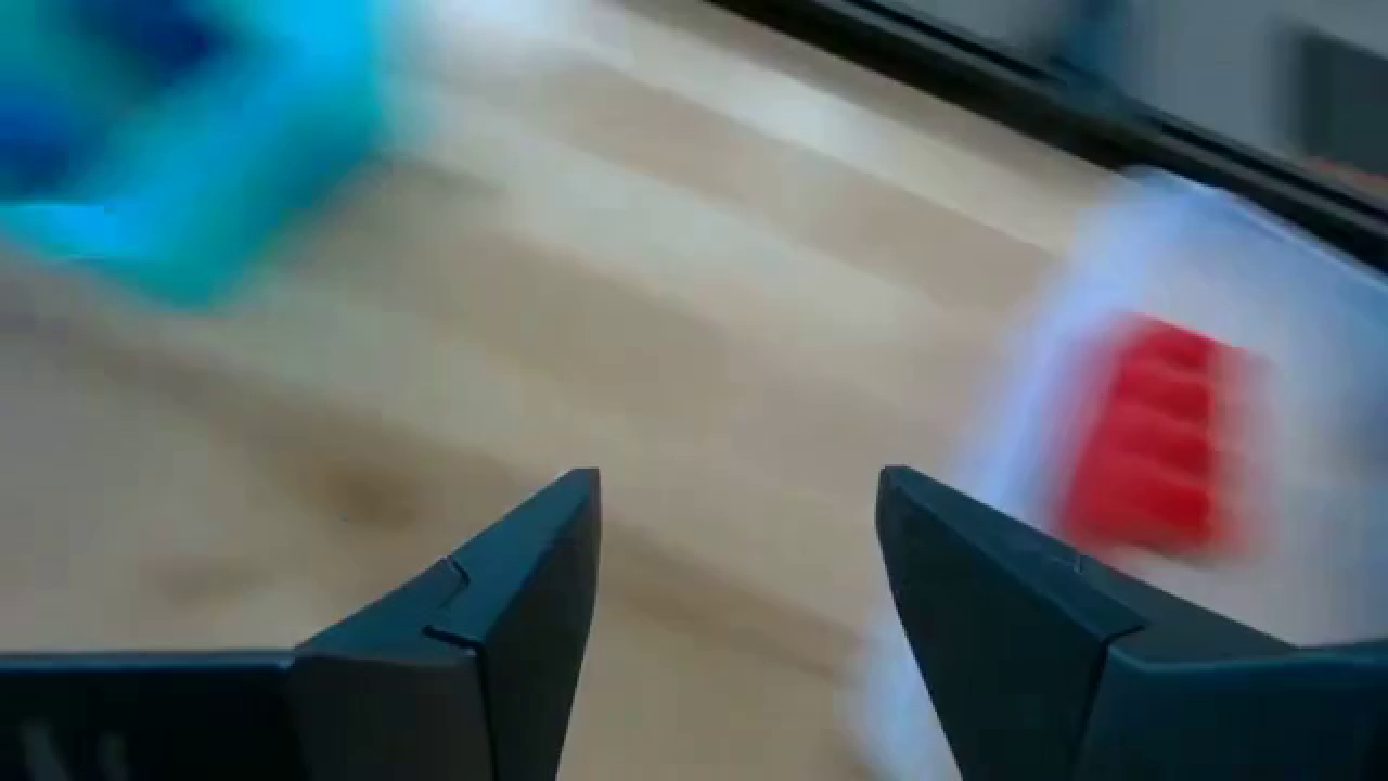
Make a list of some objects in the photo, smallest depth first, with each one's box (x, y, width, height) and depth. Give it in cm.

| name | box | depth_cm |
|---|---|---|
| turquoise plastic bin | [0, 0, 386, 306] | 17.8 |
| red block | [1061, 319, 175, 236] | 18.9 |
| white plastic tray | [854, 174, 534, 607] | 23.7 |

